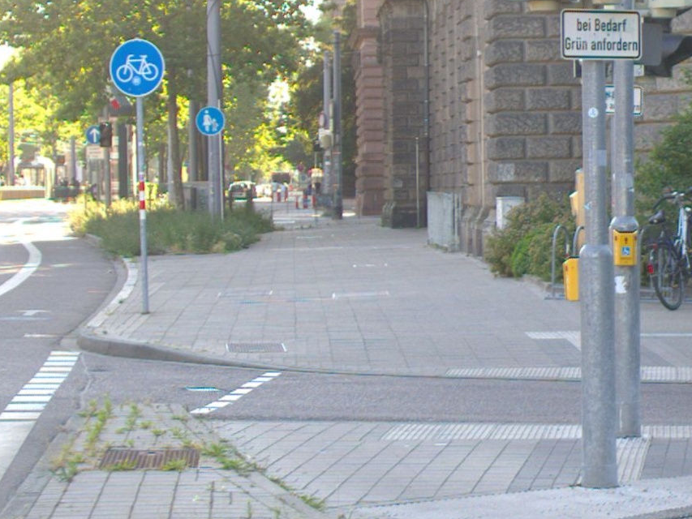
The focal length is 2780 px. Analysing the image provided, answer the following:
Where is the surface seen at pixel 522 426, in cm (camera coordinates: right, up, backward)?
(109, -102, -1715)

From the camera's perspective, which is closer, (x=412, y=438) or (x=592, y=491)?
(x=592, y=491)

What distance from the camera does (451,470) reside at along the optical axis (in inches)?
559

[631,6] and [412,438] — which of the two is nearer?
[631,6]

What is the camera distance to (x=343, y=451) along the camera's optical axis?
15282 millimetres

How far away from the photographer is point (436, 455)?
48.9 ft

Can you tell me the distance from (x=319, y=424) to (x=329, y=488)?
382 centimetres

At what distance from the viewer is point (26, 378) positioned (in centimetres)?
2187

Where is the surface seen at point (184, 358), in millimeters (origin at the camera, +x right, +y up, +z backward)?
(-1374, -842, -23742)

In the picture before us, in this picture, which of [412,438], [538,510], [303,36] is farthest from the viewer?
[303,36]

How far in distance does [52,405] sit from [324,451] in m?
4.06

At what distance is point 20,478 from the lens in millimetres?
14111

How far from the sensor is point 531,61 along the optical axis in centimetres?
3969

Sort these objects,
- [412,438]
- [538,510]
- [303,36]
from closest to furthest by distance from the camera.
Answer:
1. [538,510]
2. [412,438]
3. [303,36]

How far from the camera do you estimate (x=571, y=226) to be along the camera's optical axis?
32887mm

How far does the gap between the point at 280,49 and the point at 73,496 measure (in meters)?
61.0

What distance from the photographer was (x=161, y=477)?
13.2 metres

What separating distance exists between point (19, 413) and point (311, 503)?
5.75 metres

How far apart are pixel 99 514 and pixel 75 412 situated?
255 inches

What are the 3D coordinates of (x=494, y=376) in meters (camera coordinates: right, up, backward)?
(1.17, -0.92, -21.99)

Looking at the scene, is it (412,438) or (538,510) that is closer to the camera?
(538,510)

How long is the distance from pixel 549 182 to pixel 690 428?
23.2 m

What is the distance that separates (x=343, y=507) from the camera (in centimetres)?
1267
